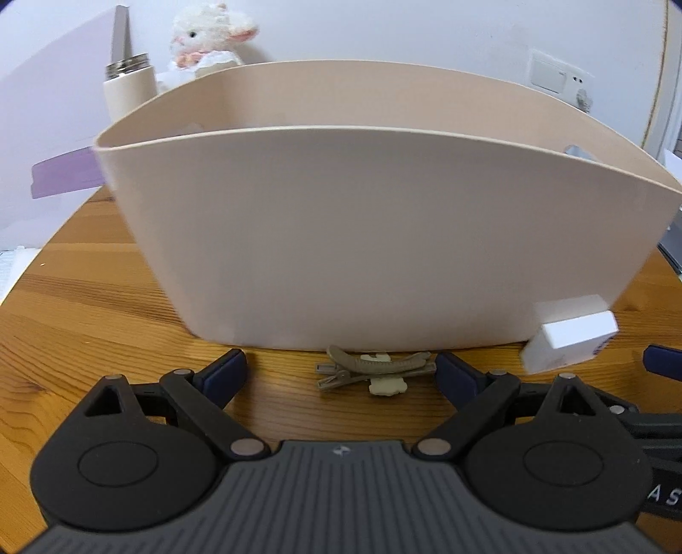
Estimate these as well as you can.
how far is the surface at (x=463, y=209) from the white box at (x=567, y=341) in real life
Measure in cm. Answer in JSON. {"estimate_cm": 10.4}
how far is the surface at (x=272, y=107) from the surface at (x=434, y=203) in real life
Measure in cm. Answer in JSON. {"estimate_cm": 21.1}
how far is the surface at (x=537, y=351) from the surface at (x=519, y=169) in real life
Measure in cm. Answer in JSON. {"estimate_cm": 11.0}
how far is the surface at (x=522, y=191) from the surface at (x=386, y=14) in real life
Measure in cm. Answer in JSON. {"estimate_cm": 52.1}
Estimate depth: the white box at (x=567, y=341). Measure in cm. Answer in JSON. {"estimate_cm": 13.0}
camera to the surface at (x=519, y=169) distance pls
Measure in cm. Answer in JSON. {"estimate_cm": 7.5}
